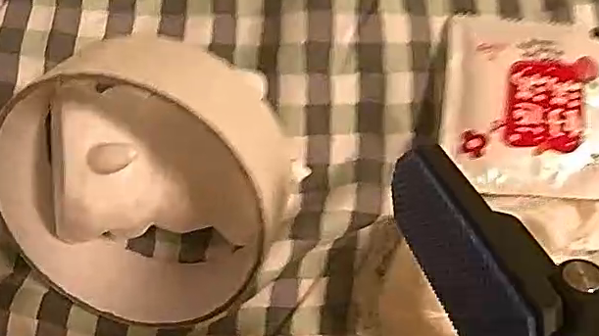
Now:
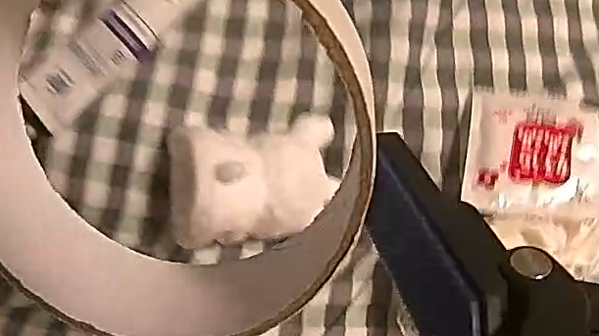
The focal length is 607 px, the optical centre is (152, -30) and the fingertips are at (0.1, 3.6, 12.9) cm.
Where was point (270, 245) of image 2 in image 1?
[184, 238]
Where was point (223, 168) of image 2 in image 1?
[99, 152]
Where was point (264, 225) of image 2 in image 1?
[166, 217]
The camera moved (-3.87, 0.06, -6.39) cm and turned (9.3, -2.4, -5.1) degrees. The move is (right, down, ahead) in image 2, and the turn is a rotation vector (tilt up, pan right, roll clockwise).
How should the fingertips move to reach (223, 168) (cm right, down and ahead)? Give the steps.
Same point in image 1: (99, 152)
Lens distortion: small
Corrected for the turn = (99, 152) rotated by (-9.3, 2.4, 5.1) degrees = (100, 260)
Disparity in x = 100 − 223 = -123 px
Pixels from centre = 100 − 152 = -52 px
Depth = (focal length × move right − pixels from centre × move ahead) / disparity = (607 × (-3.87) − (-52) × (-6.39)) / (-123) = (-2349.09 − 332.28) / (-123) = -2681.37 / (-123) = 21.8 cm
Right of the camera ≈ 2.7 cm
Down from the camera ≈ 7.4 cm
Offset = (right, down, depth) − fingertips = (2.7, 7.4, 21.8) − (0.1, 3.6, 12.9) = (2.6, 3.8, 8.9) cm
Is that point where the fingertips would close? no
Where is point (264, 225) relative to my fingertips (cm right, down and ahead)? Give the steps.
Same point in image 1: (166, 217)
Lens distortion: large, but it mostly cancels out here
Corrected for the turn = (166, 217) rotated by (-9.3, 2.4, 5.1) degrees = (165, 343)
Disparity in y = 343 − 225 = 118 px
Pixels from centre = 343 − (-30) = 373 px
Depth = (focal length × move down − pixels from centre × move ahead) / disparity = (607 × 0.06 − 373 × (-6.39)) / 118 = (36.42 − (-2383.47)) / 118 = 2419.89 / 118 = 20.5 cm
Right of the camera ≈ 4.1 cm
Down from the camera ≈ 9.3 cm
Offset = (right, down, depth) − fingertips = (4.1, 9.3, 20.5) − (0.1, 3.6, 12.9) = (4.0, 5.7, 7.6) cm
Is that point where the fingertips would close? no
